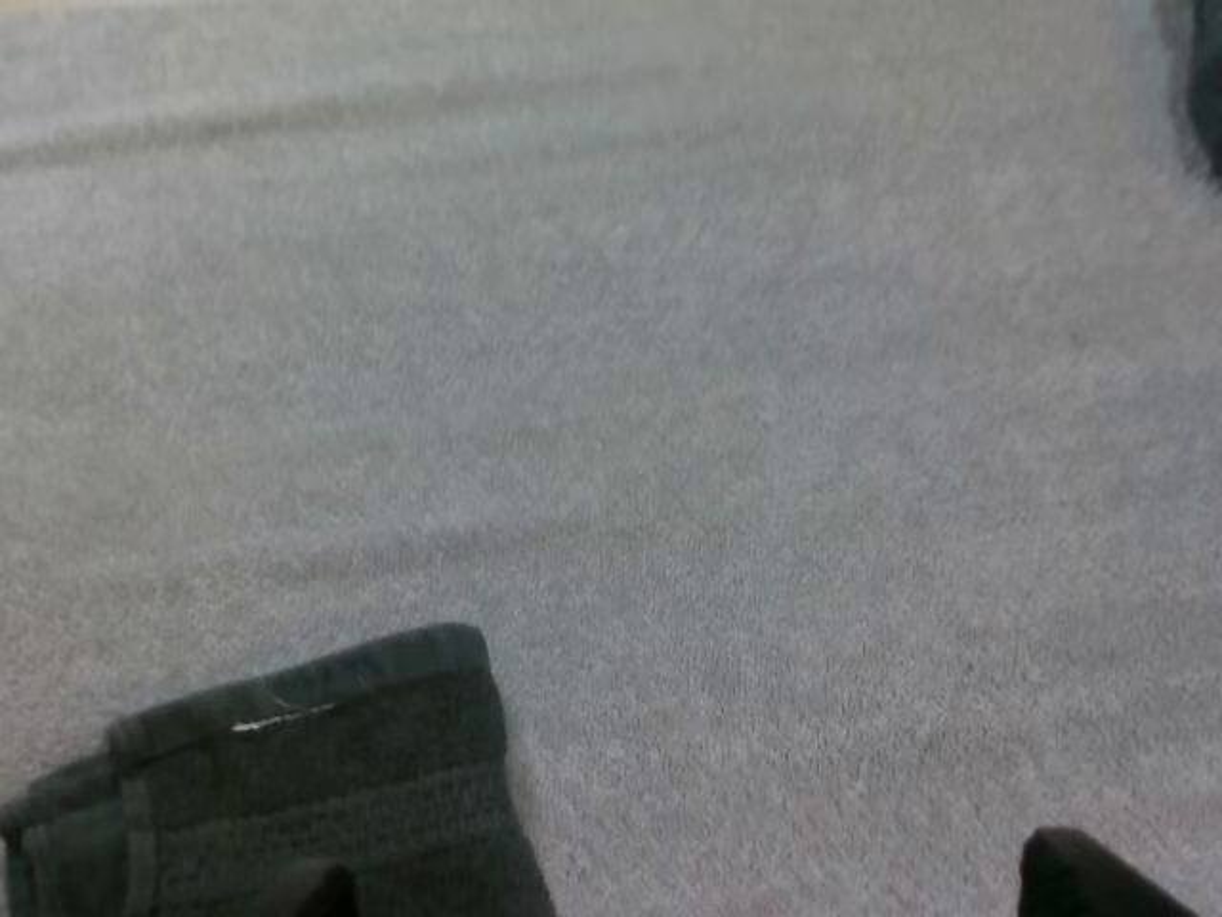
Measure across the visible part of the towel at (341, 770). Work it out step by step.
Real span ≈ 14.6 cm
Edges: (58, 770), (505, 770)
Apparent span = 505 − 58 = 447 px
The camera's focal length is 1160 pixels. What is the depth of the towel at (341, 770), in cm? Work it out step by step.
Distance from the camera = focal length × real span ÷ apparent span = 1160 × 14.6 ÷ 447 = 37.9 cm
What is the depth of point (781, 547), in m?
0.443
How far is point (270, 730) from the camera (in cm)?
39.5
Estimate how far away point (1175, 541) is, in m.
0.461
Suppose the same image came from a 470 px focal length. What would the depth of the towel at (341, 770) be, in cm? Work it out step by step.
Distance from the camera = focal length × real span ÷ apparent span = 470 × 14.6 ÷ 447 = 15.4 cm
